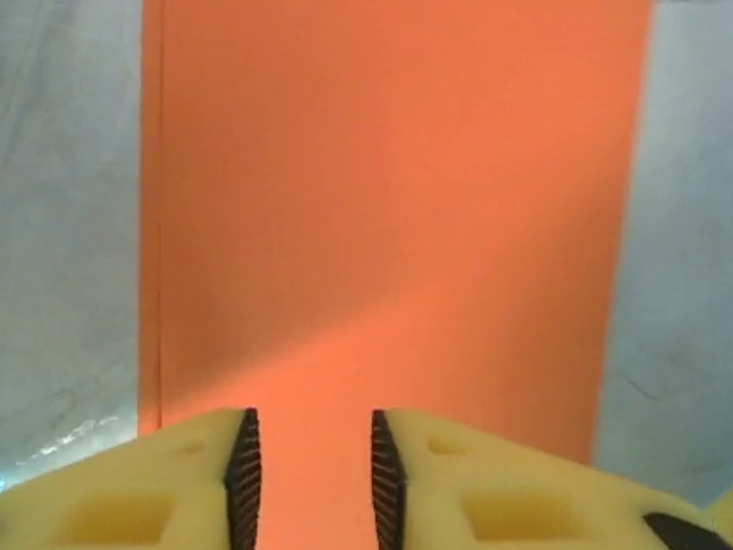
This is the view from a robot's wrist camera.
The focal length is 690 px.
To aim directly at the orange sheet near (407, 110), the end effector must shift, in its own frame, up.
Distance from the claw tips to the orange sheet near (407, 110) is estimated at 5.5 centimeters.
